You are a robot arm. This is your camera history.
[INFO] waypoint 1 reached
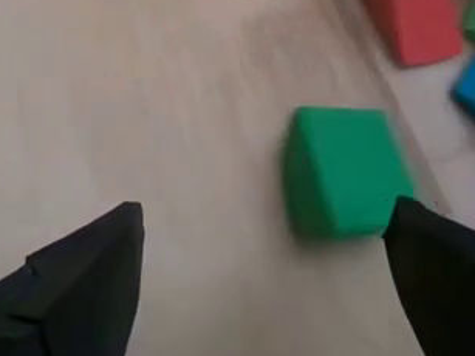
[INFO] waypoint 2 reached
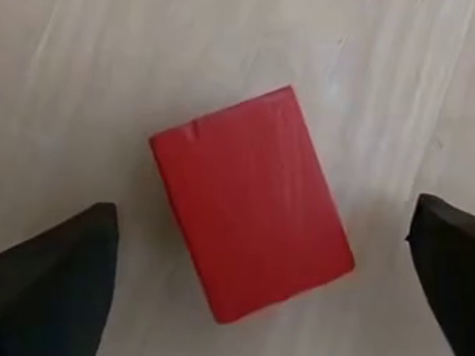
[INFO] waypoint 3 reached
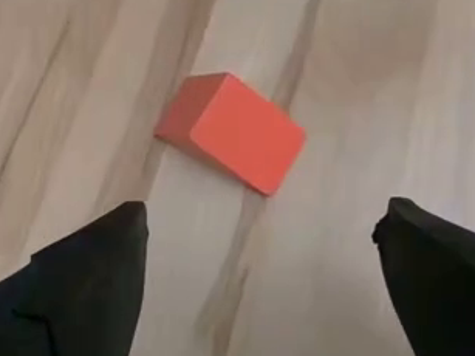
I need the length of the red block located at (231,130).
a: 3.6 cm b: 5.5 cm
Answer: b
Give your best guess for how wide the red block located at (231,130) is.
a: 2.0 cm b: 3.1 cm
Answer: b
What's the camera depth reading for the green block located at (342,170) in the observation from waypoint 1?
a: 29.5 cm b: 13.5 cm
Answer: b
